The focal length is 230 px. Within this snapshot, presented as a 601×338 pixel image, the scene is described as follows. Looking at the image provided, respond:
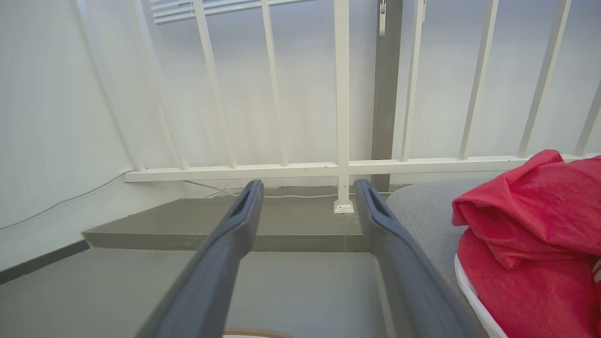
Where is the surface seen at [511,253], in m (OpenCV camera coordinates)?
(0.203, 0.083, 0.213)

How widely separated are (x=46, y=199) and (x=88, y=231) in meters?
0.184

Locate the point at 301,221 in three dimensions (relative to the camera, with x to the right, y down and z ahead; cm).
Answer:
(0.6, 19.3, 82.7)

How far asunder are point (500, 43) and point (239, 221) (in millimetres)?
1129

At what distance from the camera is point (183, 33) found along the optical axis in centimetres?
89.4

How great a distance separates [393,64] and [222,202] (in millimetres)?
870

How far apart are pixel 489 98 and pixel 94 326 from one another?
4.967ft

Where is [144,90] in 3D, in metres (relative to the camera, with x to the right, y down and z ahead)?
(-0.596, -0.297, 0.867)

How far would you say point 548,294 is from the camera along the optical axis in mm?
183

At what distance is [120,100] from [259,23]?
58.7cm

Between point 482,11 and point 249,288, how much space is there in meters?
1.177

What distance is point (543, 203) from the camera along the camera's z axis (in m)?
0.209

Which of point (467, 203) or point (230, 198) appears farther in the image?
point (230, 198)

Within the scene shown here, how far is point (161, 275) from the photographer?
74.3cm

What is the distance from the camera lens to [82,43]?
0.720 meters

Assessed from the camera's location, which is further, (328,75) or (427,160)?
(328,75)

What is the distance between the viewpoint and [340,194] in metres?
0.833

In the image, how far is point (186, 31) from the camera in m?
0.890

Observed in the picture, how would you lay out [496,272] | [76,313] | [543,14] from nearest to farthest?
[496,272], [76,313], [543,14]

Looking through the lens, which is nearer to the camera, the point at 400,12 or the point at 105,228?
the point at 400,12

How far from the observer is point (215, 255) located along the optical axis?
71 millimetres

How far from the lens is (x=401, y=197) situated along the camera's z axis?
1.543 feet

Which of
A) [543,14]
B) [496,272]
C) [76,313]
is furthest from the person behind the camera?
[543,14]
